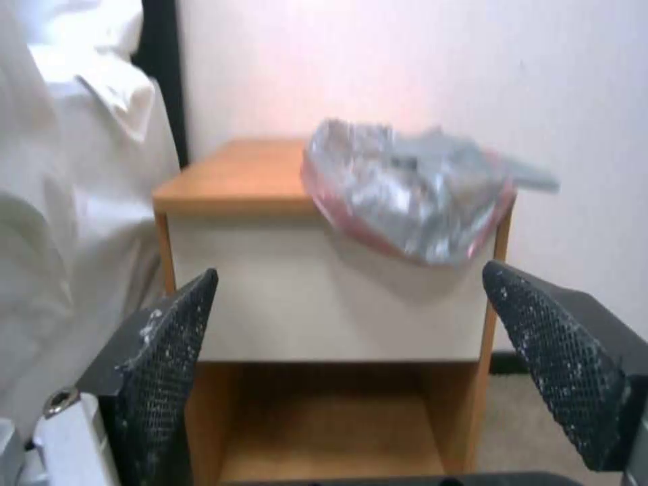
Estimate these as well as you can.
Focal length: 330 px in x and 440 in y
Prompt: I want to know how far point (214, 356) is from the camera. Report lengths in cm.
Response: 42.0

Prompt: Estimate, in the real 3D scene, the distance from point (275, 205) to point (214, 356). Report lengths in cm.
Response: 17.7

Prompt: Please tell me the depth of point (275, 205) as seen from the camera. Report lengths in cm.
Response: 35.3

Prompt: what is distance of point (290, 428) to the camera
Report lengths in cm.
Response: 61.5

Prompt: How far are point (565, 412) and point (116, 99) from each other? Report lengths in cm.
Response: 48.3

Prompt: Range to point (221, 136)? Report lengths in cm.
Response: 67.0

